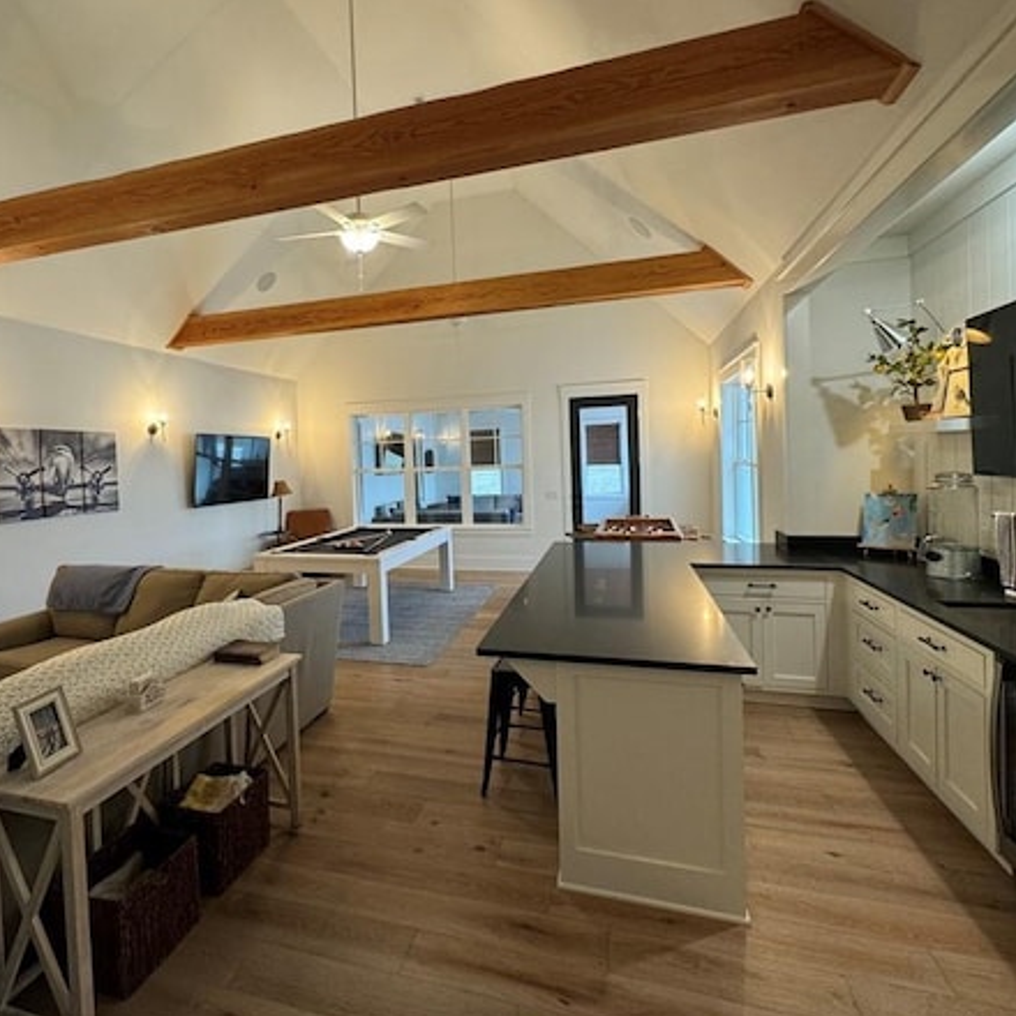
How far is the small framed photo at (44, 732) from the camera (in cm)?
159.6
